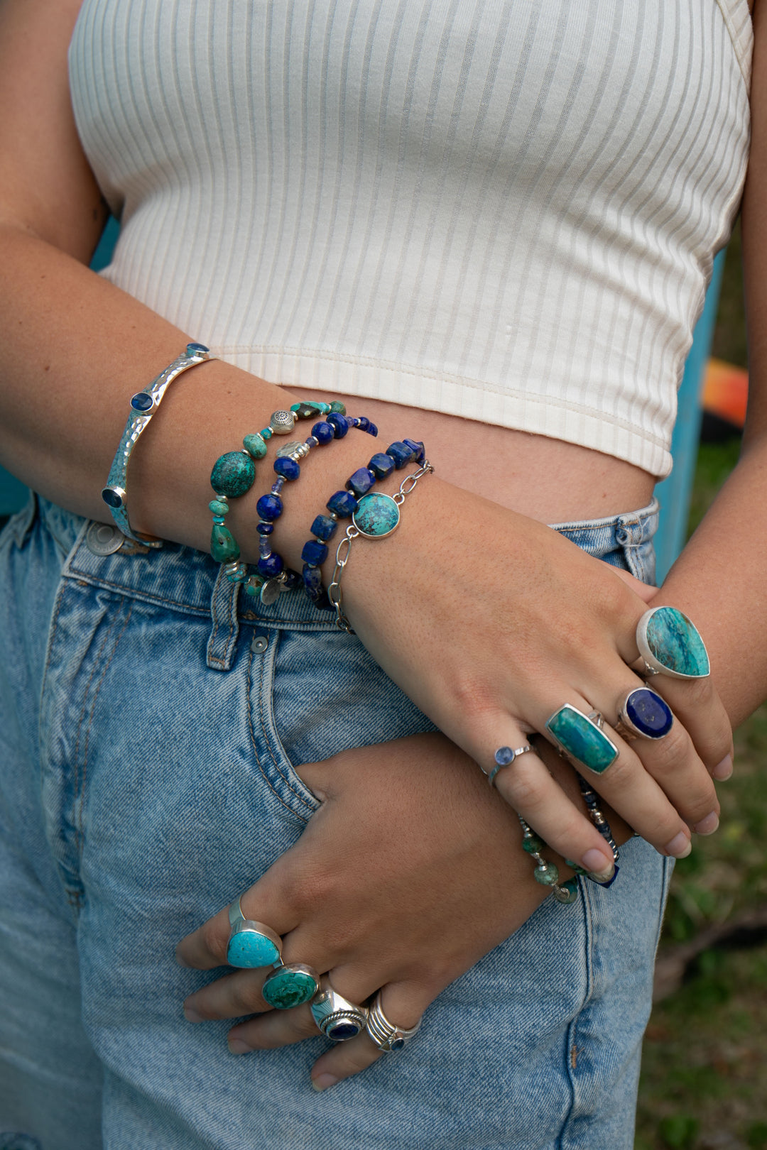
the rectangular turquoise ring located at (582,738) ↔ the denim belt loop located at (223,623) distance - 5.7 in
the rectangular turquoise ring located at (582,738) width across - 0.5 in
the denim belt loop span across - 0.4 in
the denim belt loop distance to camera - 17.1 in
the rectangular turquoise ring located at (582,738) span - 1.0 in
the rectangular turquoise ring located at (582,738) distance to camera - 14.8 in
